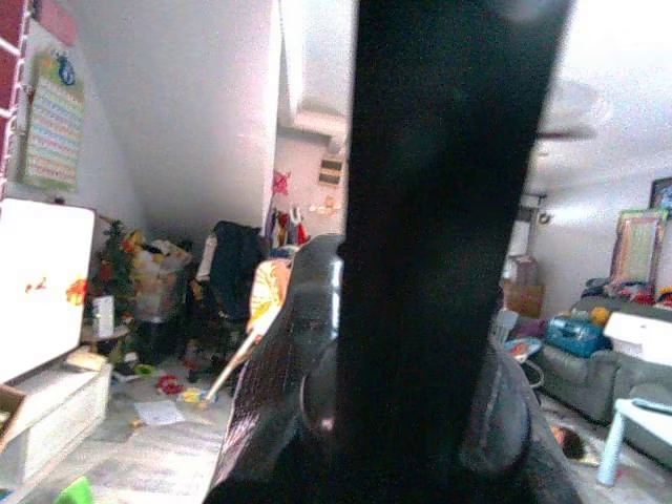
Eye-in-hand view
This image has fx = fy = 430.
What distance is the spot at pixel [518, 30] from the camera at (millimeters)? It's 49 millimetres away.
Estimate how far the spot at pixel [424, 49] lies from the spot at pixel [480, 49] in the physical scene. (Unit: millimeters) Roughly 6 millimetres.
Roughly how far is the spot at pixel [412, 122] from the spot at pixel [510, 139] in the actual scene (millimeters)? About 13 millimetres, straight-line.
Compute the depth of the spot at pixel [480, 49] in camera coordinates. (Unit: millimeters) Roughly 49 millimetres.
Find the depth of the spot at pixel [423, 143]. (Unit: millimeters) Its depth is about 53 millimetres.
